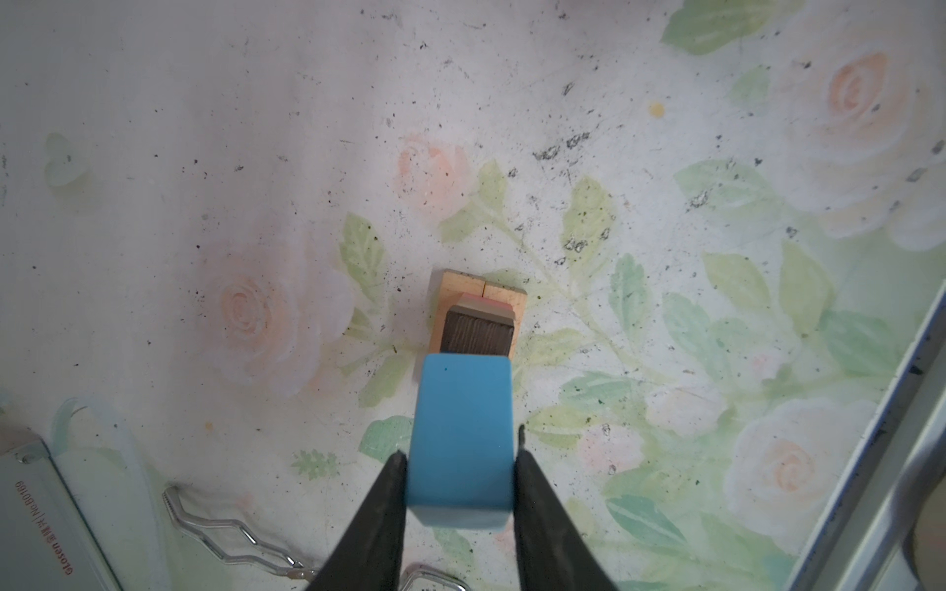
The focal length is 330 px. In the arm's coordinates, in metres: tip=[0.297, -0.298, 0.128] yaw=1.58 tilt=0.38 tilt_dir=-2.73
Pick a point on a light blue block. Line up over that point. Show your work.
Light blue block: pixel (461, 409)
Spot straight below the gripper: (458, 476)
Gap right in the picture ≈ 0.001 m
Gap up in the picture ≈ 0.020 m
Picture right, in the arm's axes = (cos(yaw), sin(yaw)) = (cos(1.58), sin(1.58)) = (-0.009, 1.000)
Picture up, in the arm's axes = (-sin(yaw), cos(yaw)) = (-1.000, -0.009)
Move = gap right × picture right + gap up × picture up = 0.001 × (-0.009, 1.000) + 0.020 × (-1.000, -0.009) = (-0.020, 0.001) m
Goal = tip + move = (0.297, -0.298) + (-0.020, 0.001) = (0.277, -0.297) m
Length of the move = √((-0.020)² + 0.001²) = 0.02002 m
Already lined up (within 0.02 m)? 0.02002 ≥ 0.02, so no
